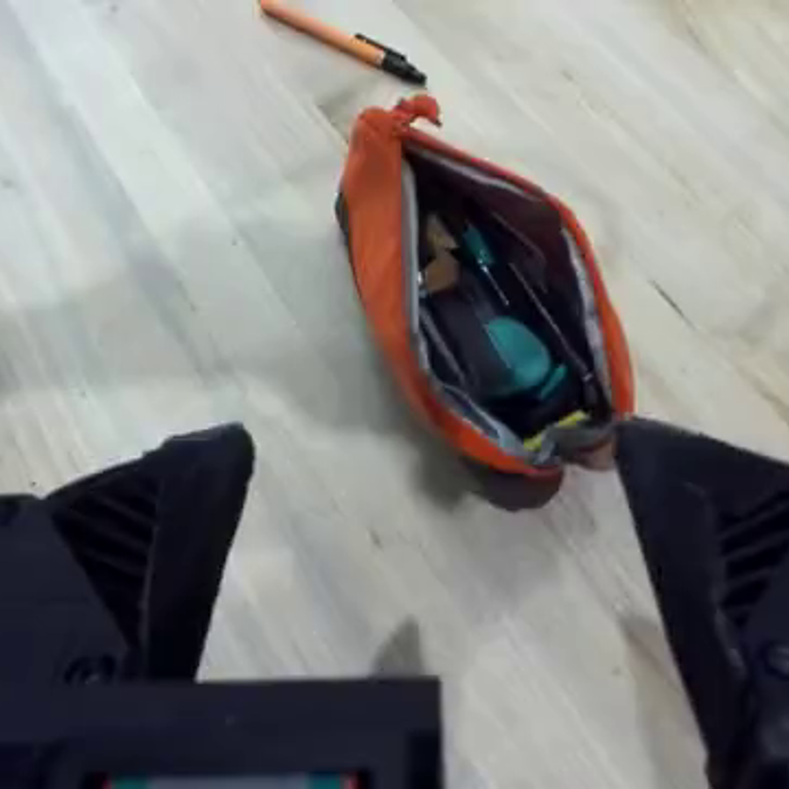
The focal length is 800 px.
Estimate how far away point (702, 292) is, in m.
0.454
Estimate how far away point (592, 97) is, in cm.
51.6
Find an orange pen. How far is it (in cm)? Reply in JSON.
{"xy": [358, 44], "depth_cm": 54.1}
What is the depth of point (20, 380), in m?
0.475
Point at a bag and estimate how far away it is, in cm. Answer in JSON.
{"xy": [478, 283], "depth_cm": 43.2}
